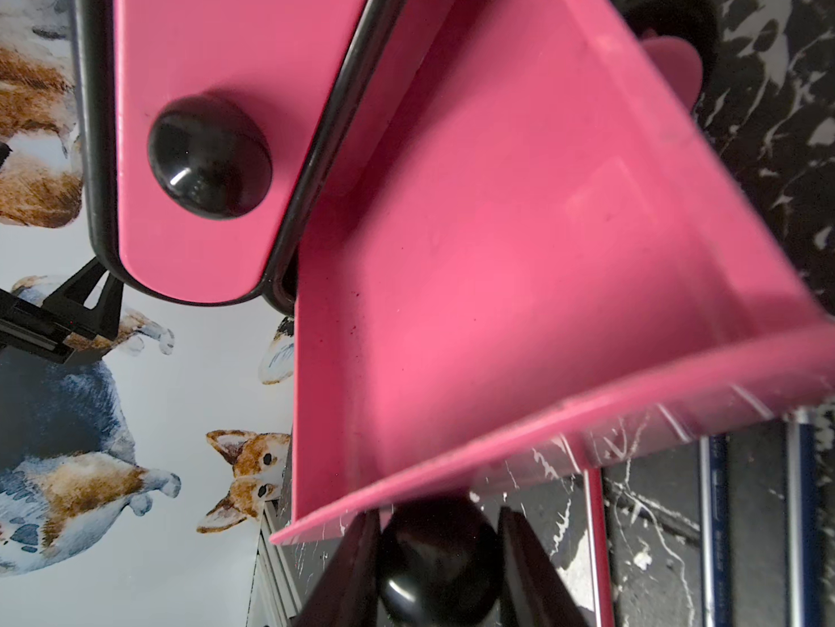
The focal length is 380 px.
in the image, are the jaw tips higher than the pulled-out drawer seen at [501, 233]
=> no
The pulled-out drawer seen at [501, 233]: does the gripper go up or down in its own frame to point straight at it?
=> up
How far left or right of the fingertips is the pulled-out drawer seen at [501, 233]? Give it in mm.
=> right 17 millimeters
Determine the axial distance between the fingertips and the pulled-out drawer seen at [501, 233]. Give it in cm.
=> 5.2 centimeters
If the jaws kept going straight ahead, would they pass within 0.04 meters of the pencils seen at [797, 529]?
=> no
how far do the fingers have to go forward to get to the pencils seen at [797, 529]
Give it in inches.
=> 0.4 inches
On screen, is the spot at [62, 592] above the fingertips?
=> no
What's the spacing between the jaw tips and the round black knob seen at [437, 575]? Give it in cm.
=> 2.1 centimeters
